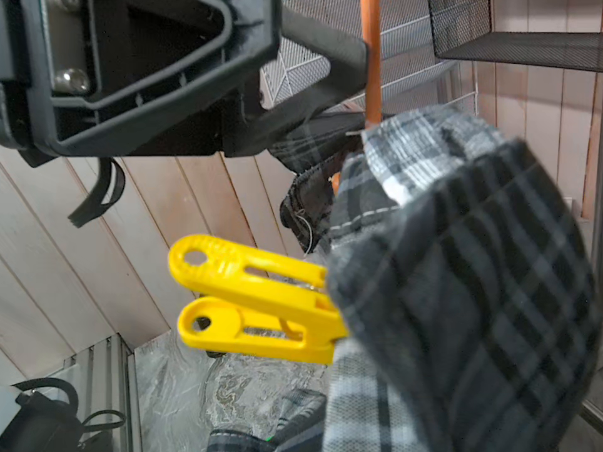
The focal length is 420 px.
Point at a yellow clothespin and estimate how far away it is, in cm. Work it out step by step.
Position in the image: (245, 303)
Opposite edges: (251, 354), (263, 250)
Apparent size = sqrt((263 - 251)^2 + (354 - 250)^2) = 105 px
Physical size: about 2.3 cm
Depth = focal length * physical size / apparent size = 420 * 2.3 / 105 = 9.2 cm
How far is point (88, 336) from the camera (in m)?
0.711
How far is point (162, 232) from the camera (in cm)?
70.2
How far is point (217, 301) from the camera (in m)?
0.097
